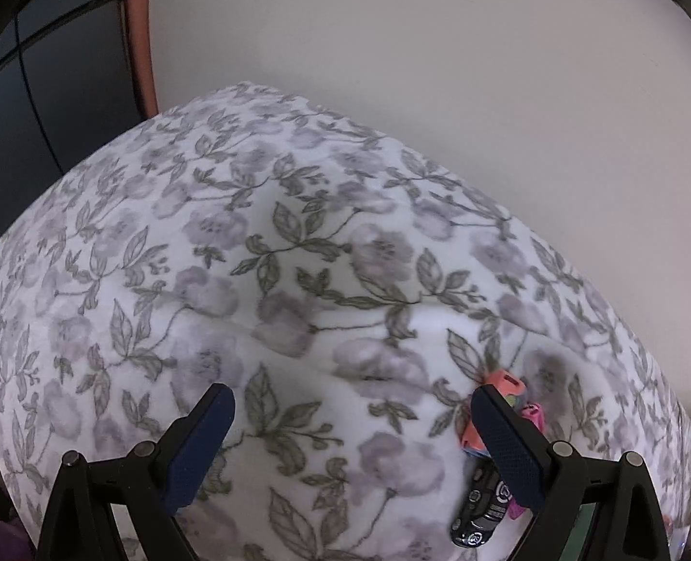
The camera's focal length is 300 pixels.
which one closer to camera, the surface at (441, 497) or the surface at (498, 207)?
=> The surface at (441, 497)
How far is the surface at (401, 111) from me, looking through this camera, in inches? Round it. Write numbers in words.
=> Fifteen inches
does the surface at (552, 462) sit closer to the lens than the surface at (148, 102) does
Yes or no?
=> Yes
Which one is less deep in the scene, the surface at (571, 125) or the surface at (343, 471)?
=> The surface at (343, 471)
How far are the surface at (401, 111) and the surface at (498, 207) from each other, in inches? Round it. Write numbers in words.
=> Eight inches
